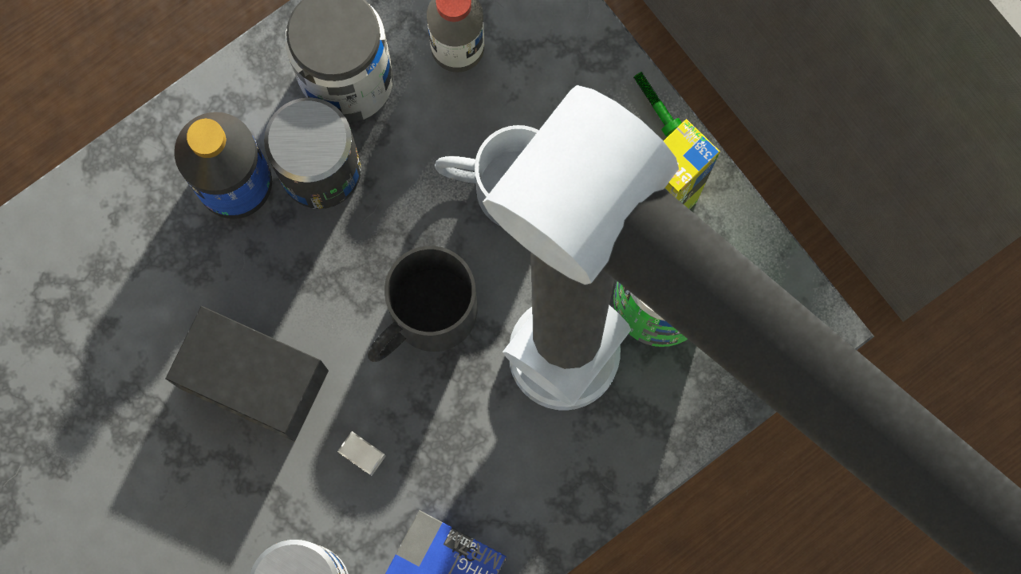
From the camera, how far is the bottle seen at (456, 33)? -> roughly 1.5 m
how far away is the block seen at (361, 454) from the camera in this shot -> roughly 1.6 m
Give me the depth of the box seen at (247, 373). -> roughly 1.5 m
